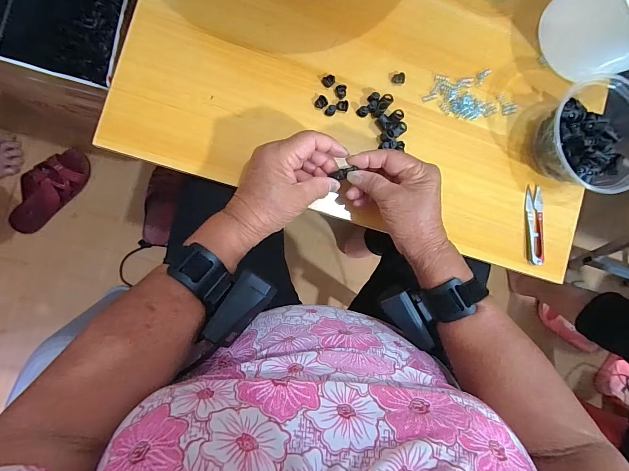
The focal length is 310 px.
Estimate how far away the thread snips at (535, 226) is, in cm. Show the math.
Edge pixels: (534, 186), (536, 265)
Physical size ≈ 10.3 cm
Size in the image = √((536 − 534)² + (265 − 186)²) = 79 px
Depth = focal length × physical size / size in the image = 310 × 10.3 / 79 = 40.4 cm
